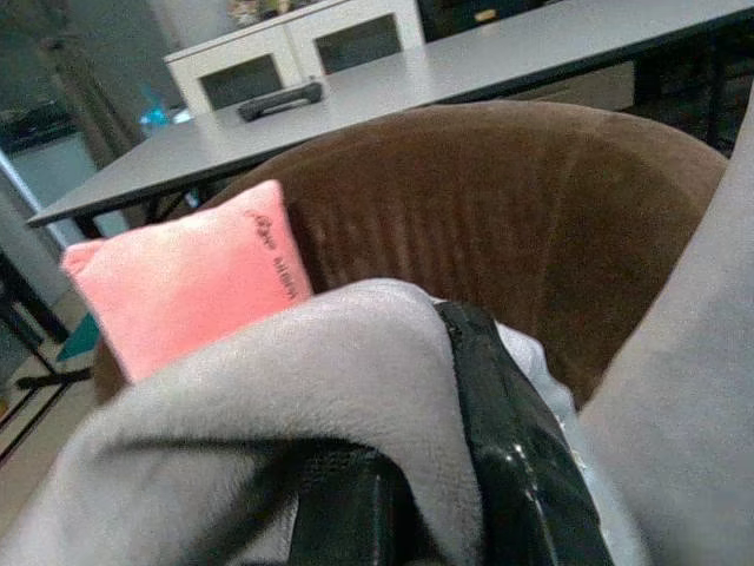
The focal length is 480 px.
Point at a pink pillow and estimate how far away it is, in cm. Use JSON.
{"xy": [169, 288], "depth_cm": 55.5}
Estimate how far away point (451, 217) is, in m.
0.64
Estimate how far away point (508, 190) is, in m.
0.60
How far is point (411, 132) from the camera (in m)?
0.68
